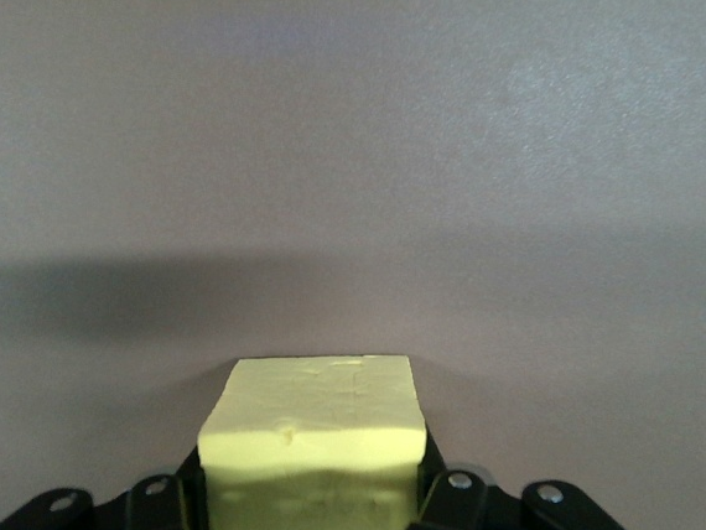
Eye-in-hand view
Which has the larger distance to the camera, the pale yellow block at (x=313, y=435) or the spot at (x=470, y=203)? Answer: the spot at (x=470, y=203)
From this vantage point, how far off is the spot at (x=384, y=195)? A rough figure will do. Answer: approximately 171 millimeters
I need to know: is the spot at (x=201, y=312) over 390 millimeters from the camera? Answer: no
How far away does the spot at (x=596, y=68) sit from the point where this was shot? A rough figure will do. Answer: approximately 164 millimeters
